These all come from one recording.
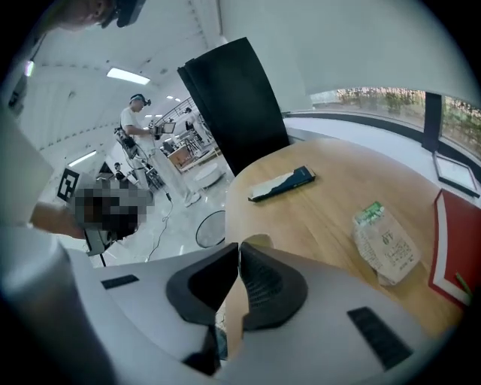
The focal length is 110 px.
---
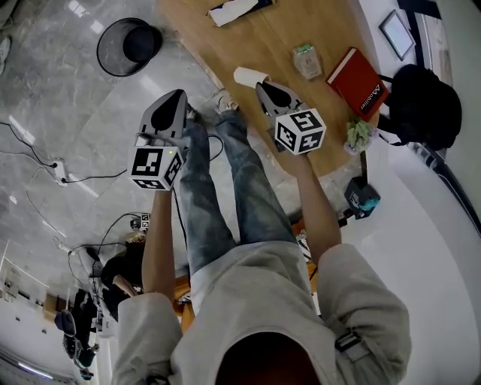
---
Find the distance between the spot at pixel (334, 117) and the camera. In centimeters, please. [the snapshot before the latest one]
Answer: 68.9 cm
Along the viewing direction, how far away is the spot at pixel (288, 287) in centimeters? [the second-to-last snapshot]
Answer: 4.6 cm
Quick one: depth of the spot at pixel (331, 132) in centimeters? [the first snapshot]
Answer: 56.6 cm
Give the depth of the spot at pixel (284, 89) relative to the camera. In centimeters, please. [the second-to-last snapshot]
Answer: 94.9 cm
